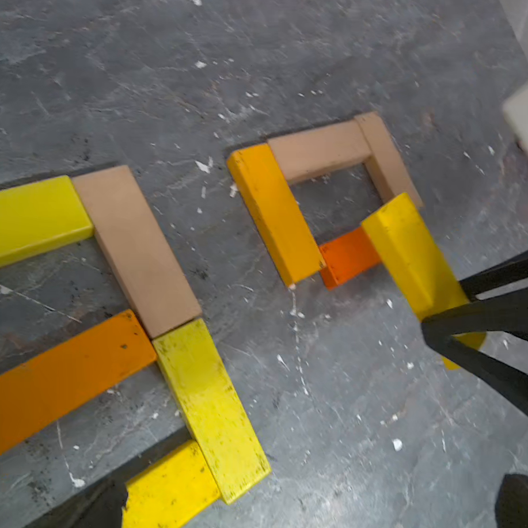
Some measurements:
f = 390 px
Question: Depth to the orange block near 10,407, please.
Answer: Depth: 17 centimeters.

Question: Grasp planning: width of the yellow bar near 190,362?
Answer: Probably around 3 centimeters.

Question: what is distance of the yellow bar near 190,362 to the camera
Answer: It's about 21 centimeters away.

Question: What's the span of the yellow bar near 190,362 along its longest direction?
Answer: I'd guess 9 centimeters.

